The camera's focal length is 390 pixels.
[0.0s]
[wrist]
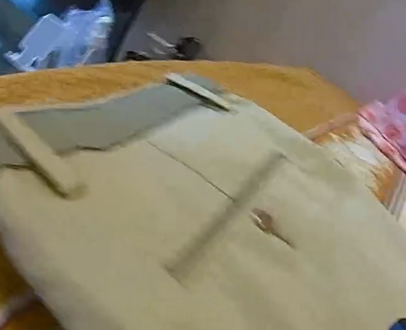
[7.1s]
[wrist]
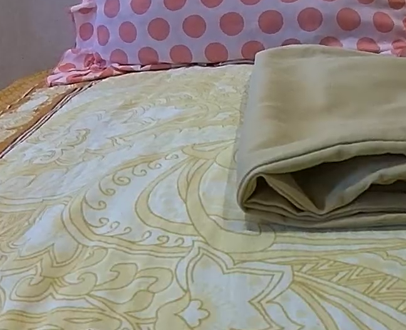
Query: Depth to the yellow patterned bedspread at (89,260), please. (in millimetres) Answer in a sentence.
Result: The depth of the yellow patterned bedspread at (89,260) is 161 millimetres.
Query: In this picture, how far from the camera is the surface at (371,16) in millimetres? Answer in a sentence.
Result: Along the camera's viewing axis, the surface at (371,16) is 404 millimetres out.
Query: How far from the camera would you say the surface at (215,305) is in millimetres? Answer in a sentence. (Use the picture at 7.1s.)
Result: The picture puts the surface at (215,305) at a depth of 130 millimetres.
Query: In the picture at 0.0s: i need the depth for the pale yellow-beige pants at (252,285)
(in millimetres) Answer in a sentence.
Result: The pale yellow-beige pants at (252,285) lie at roughly 134 millimetres from the camera.
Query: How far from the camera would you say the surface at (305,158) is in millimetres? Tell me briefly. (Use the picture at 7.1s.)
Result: The scene depth at the surface at (305,158) is 160 millimetres.
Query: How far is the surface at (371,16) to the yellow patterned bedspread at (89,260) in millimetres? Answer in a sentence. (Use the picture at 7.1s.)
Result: The vector from the surface at (371,16) to the yellow patterned bedspread at (89,260) has a length of 409 millimetres.
